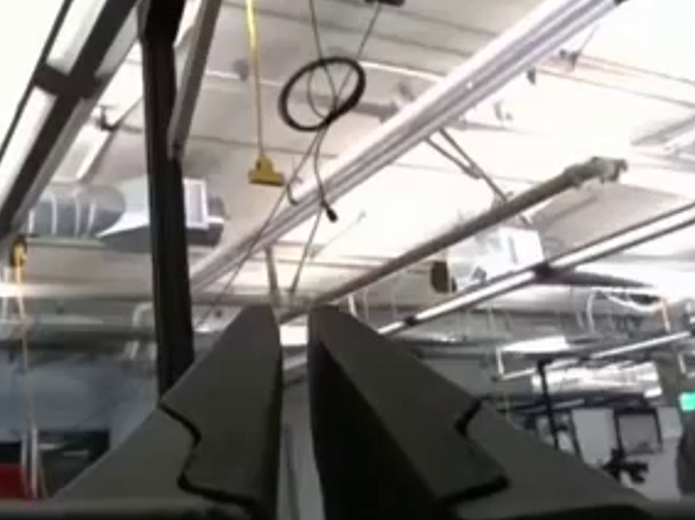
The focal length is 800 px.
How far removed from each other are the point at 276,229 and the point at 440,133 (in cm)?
125.1

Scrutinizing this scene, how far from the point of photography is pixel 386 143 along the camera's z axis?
3892 millimetres

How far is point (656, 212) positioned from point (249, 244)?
2.479 metres

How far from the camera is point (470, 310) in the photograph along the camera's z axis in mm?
6131

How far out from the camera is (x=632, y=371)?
6.376 m

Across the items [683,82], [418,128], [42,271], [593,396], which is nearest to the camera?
[418,128]

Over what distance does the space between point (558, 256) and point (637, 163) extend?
3.648ft

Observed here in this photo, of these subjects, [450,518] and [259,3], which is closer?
[450,518]

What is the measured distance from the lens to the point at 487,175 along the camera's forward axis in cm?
460.9

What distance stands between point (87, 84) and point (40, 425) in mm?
3863

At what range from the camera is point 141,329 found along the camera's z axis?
18.396 ft

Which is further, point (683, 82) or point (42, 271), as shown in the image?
point (42, 271)

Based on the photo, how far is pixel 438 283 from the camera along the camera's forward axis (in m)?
5.869

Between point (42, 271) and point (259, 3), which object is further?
point (42, 271)

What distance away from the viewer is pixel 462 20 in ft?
11.501

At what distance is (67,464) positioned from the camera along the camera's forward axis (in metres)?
5.249

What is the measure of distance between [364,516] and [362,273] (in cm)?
560.1

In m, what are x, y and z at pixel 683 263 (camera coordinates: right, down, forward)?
(2.475, 0.014, 6.386)

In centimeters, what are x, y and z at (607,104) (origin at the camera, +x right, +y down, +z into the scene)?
(131.2, -80.8, 427.5)

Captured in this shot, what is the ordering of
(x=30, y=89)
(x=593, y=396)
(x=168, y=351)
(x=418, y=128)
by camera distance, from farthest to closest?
(x=593, y=396) > (x=418, y=128) > (x=30, y=89) > (x=168, y=351)

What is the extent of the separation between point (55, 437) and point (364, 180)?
2.880 metres

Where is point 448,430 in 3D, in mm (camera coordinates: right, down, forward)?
(8, 15, 72)

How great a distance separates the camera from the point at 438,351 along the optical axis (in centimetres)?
610.7
